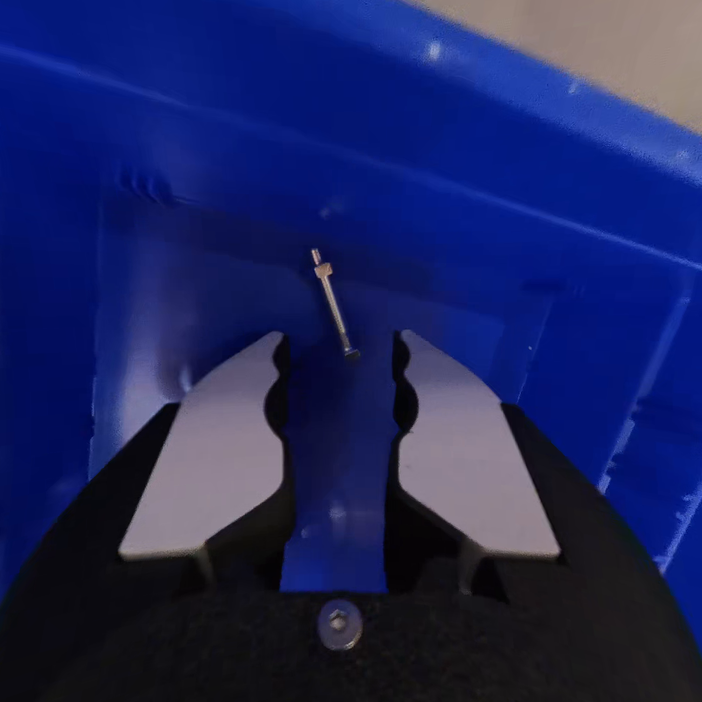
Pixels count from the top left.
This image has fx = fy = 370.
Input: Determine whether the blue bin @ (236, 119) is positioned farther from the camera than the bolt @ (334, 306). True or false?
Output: false
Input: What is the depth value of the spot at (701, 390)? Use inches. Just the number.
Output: 4.8
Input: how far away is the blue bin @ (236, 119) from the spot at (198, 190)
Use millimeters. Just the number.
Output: 53
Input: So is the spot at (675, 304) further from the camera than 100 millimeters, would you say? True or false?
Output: true
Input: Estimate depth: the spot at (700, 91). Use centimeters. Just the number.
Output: 17.5
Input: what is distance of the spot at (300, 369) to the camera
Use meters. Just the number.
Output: 0.152
